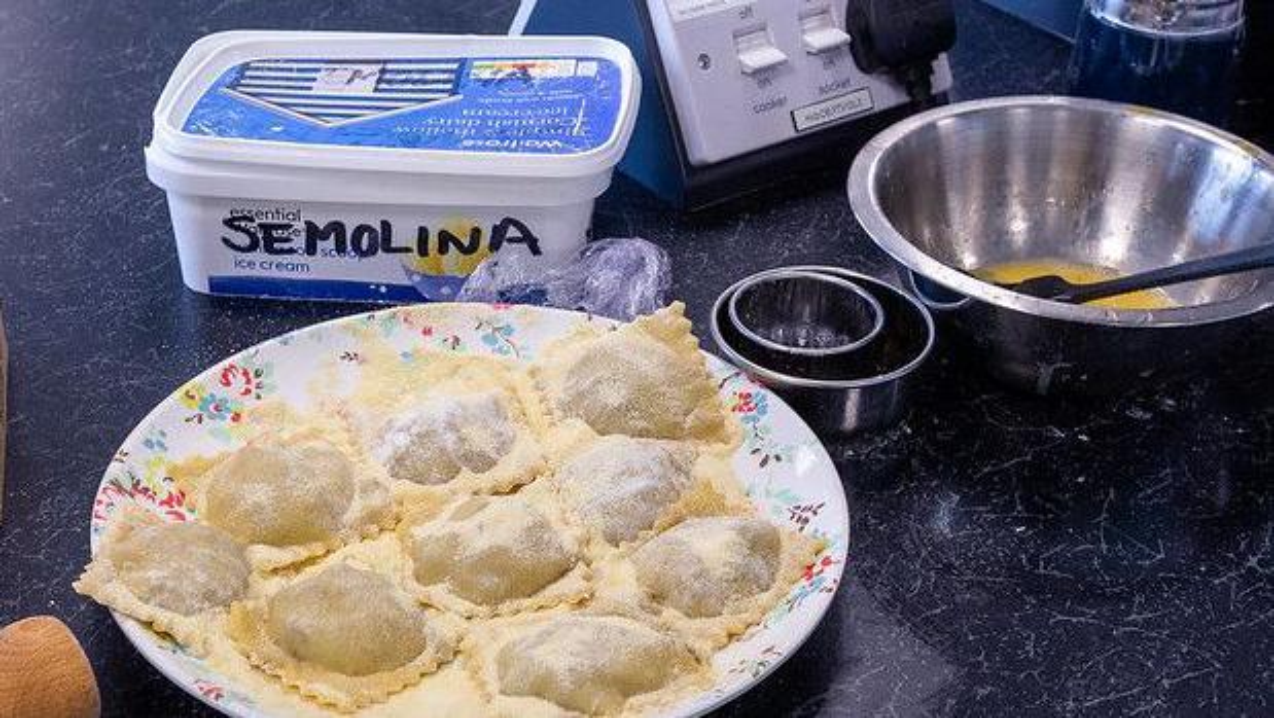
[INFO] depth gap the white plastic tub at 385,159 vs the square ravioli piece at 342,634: 6.5 inches
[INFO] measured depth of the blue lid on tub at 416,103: 41.7 inches
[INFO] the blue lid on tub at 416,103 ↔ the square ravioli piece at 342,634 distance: 11.7 inches
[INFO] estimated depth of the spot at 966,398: 39.8 inches
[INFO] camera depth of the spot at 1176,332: 37.5 inches
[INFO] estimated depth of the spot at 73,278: 42.0 inches
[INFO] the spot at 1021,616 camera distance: 35.8 inches
